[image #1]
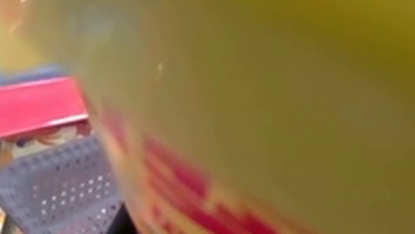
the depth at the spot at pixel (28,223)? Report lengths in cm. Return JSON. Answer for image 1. {"estimate_cm": 42.0}
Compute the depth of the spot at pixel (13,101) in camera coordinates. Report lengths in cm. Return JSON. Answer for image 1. {"estimate_cm": 44.5}
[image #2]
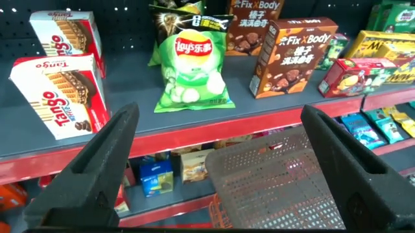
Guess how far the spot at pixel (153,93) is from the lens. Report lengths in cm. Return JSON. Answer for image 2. {"estimate_cm": 48.5}
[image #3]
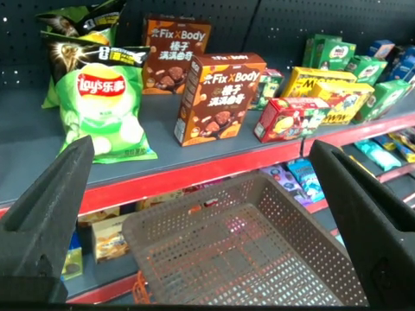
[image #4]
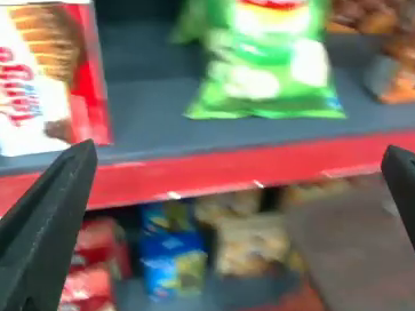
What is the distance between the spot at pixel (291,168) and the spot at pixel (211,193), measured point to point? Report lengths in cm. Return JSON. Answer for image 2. {"estimate_cm": 36.1}
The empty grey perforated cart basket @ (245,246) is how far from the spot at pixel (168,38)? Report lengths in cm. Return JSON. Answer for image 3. {"estimate_cm": 46.5}
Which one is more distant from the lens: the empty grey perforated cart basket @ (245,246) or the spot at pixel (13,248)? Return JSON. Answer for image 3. {"estimate": "empty grey perforated cart basket @ (245,246)"}
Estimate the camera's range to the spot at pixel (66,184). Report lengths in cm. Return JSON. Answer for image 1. {"estimate_cm": 51.0}
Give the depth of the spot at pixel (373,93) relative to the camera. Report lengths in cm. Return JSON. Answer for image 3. {"estimate_cm": 76.5}
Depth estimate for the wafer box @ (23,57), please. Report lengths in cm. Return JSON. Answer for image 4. {"estimate_cm": 28.5}
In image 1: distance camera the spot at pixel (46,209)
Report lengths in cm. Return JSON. {"estimate_cm": 50.7}
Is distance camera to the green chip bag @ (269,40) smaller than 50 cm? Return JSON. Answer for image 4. {"estimate": true}
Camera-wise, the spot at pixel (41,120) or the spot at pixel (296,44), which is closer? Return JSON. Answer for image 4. {"estimate": "spot at pixel (41,120)"}
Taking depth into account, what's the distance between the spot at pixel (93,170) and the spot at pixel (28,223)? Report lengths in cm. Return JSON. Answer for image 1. {"estimate_cm": 11.6}
